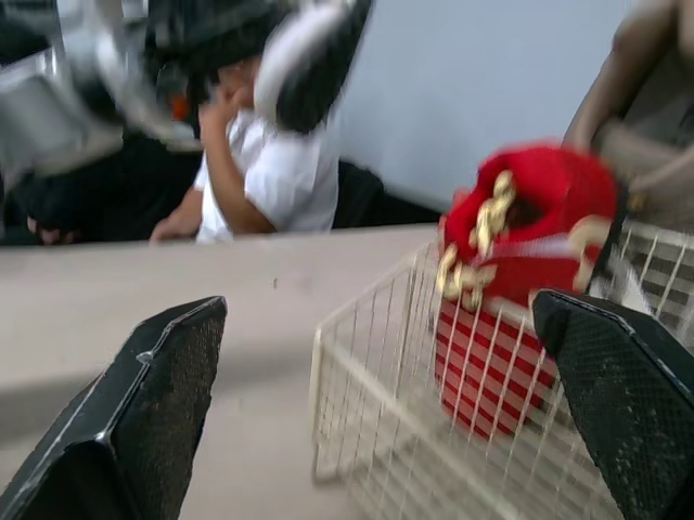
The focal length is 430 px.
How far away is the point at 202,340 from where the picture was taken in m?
0.085

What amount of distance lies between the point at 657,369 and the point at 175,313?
82 millimetres

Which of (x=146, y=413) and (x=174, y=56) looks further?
(x=174, y=56)

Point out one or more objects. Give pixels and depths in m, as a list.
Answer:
- white shirt (264, 173): 0.910 m

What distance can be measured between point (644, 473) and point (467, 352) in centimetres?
16.2

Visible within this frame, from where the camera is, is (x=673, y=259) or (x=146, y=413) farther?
(x=673, y=259)

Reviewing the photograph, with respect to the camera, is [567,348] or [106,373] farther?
[567,348]

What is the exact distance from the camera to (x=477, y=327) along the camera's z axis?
0.217 m

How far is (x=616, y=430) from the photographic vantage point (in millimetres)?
73

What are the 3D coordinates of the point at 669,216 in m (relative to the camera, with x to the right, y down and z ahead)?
(0.151, -0.022, 0.197)

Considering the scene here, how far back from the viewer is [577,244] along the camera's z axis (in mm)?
178

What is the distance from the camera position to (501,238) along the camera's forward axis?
0.631 ft

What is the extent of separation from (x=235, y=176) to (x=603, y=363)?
91.6cm

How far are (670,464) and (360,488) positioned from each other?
0.788ft

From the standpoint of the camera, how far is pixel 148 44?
0.238 metres

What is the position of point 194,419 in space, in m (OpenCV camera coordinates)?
(-0.029, 0.030, 0.080)

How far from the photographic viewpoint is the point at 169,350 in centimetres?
7.0

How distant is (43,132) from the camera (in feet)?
0.825
